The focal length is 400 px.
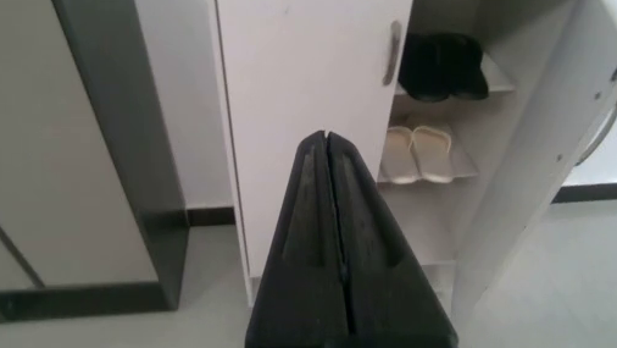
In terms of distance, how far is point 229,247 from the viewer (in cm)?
107.8

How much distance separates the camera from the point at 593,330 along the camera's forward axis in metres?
0.997

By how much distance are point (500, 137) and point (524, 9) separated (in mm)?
222

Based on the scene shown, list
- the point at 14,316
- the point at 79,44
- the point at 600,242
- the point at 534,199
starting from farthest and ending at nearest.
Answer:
the point at 600,242 → the point at 14,316 → the point at 534,199 → the point at 79,44

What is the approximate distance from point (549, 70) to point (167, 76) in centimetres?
70.5

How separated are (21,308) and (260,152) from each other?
2.406ft

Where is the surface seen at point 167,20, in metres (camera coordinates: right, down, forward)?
(-0.273, -0.297, 0.750)

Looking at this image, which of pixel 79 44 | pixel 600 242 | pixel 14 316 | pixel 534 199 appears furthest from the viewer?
pixel 600 242

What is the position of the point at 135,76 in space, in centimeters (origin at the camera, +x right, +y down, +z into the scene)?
(-32.1, -18.1, 72.1)

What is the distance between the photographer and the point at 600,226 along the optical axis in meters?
1.201

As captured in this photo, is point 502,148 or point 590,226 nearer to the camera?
point 502,148

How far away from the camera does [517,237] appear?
75.5cm

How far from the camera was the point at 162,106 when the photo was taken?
0.879 m

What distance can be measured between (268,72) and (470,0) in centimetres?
48.4

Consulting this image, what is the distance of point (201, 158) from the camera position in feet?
3.243

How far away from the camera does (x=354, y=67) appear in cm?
56.0

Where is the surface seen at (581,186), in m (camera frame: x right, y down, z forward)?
(0.842, 0.037, 1.255)

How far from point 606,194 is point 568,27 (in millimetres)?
933

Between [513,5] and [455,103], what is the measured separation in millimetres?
260

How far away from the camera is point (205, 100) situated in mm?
878

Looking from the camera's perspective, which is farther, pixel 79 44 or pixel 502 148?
pixel 502 148

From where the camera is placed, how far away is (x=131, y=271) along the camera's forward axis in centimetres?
82.6

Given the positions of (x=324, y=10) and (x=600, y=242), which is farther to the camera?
(x=600, y=242)
